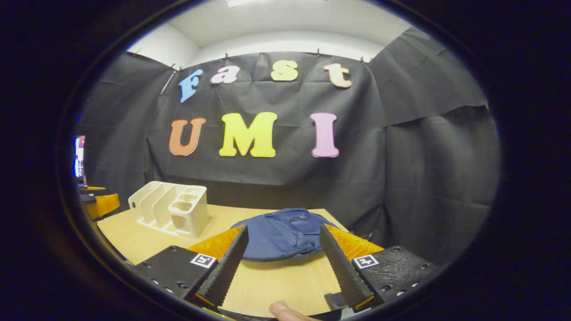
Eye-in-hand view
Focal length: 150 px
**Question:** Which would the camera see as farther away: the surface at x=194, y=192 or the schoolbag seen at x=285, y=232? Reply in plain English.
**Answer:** Between the schoolbag seen at x=285, y=232 and the surface at x=194, y=192, the one that lies farther from the camera is the surface at x=194, y=192.

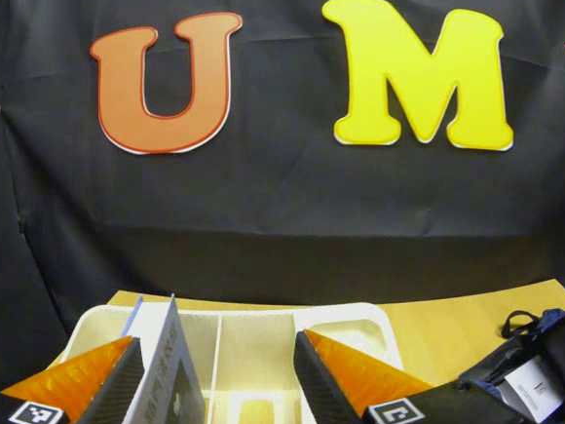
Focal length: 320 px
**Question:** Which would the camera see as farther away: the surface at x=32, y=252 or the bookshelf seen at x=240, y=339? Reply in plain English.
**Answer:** Between the bookshelf seen at x=240, y=339 and the surface at x=32, y=252, the one that lies farther from the camera is the surface at x=32, y=252.

